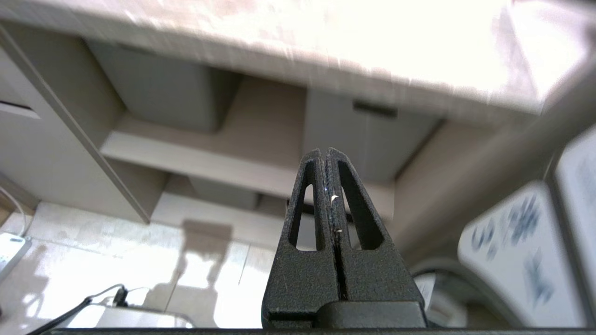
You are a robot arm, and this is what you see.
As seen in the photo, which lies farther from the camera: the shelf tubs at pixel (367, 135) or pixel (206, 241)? Pixel (206, 241).
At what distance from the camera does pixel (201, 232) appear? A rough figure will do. 108 centimetres.
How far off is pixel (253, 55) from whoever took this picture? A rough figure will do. 33 centimetres.
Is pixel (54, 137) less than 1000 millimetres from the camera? Yes.
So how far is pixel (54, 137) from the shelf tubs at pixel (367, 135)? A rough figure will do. 67 centimetres.
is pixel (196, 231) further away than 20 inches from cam Yes.
